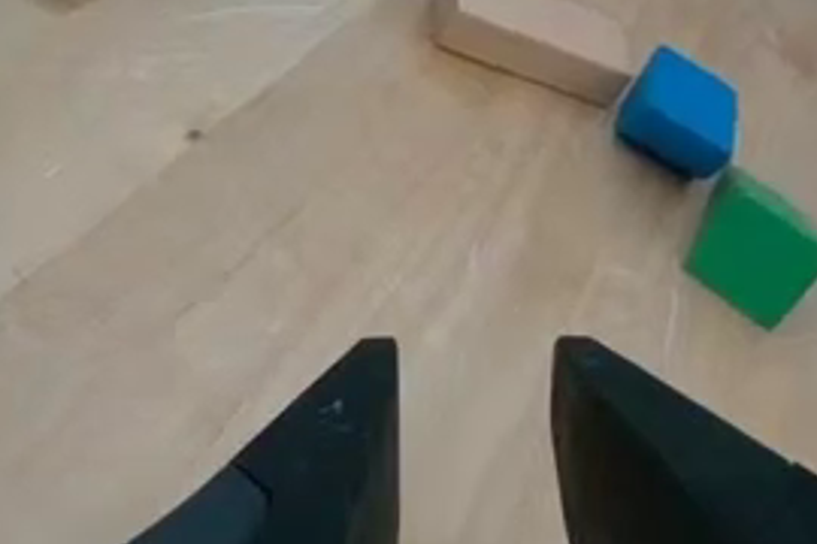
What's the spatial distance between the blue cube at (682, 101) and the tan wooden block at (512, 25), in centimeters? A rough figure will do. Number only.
5
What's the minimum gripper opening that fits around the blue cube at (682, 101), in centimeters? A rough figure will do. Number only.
3
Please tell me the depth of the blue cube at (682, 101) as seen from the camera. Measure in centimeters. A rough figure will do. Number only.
29
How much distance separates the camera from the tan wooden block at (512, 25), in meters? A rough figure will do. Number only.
0.29
